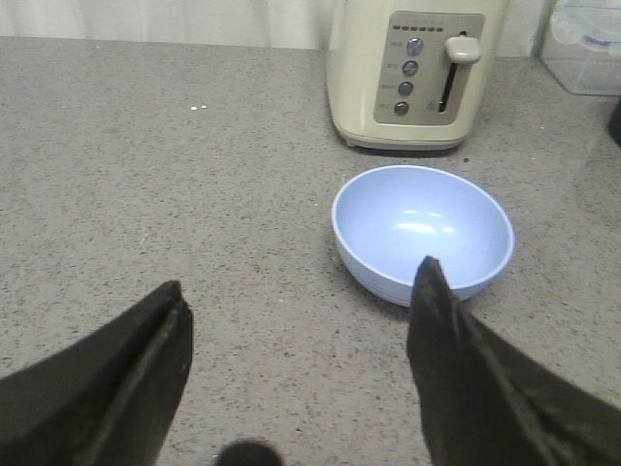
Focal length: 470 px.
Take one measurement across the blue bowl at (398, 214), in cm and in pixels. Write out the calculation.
True span ≈ 13.2 cm
Edge pixels: (336, 243), (510, 223)
Span in the image = sqrt((510 - 336)^2 + (243 - 223)^2) = 175 px
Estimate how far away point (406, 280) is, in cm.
37.2
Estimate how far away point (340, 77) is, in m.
0.48
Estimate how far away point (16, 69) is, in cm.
61.3
